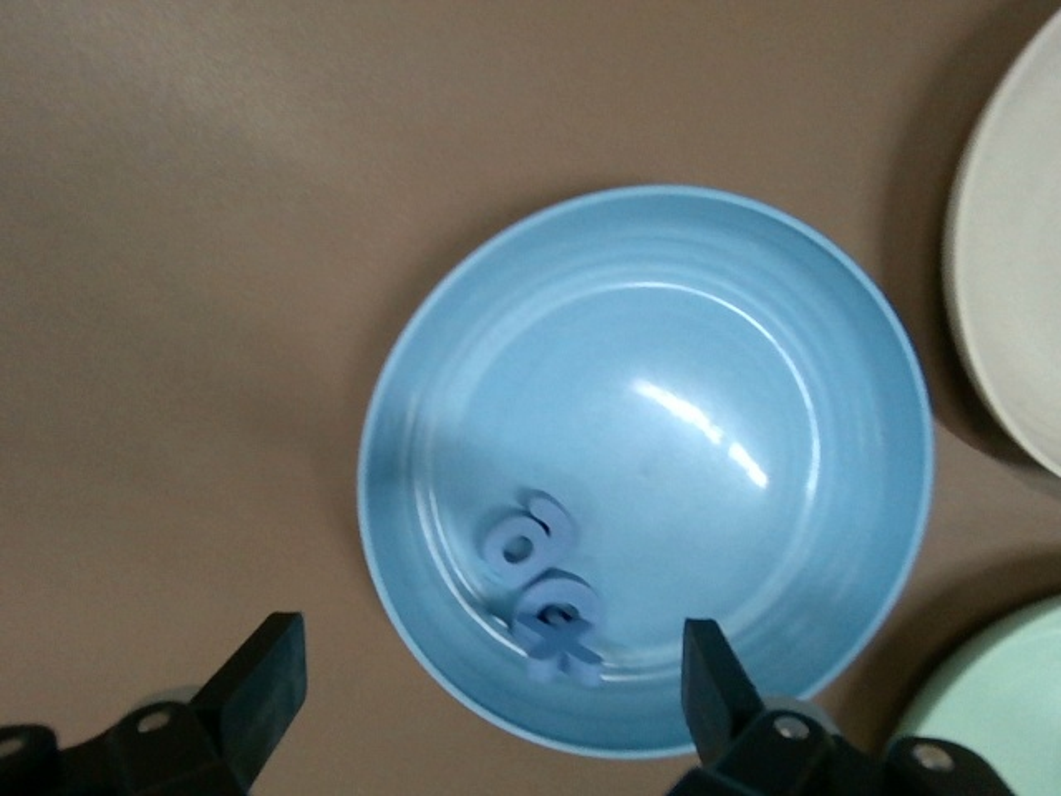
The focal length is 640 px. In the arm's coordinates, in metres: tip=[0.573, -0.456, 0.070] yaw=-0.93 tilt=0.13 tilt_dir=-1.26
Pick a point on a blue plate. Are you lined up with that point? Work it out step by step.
Blue plate: pixel (660, 357)
Spot straight below the gripper: (483, 555)
Offset right in the image ~ 0.066 m
Offset up in the image ~ 0.069 m
Image right, in the arm's axes = (cos(yaw), sin(yaw)) = (cos(-0.93), sin(-0.93)) = (0.598, -0.802)
Image up, in the arm's axes = (-sin(yaw), cos(yaw)) = (0.802, 0.598)
Move = offset right * image right + offset up * image up = 0.066 * (0.598, -0.802) + 0.069 * (0.802, 0.598) = (0.095, -0.012) m
Goal = tip + move = (0.573, -0.456) + (0.095, -0.012) = (0.668, -0.468) m
Length of the move = sqrt(0.095**2 + (-0.012)**2) = 0.096 m
Lined up (within 0.02 m)? 0.096 >= 0.02, so no
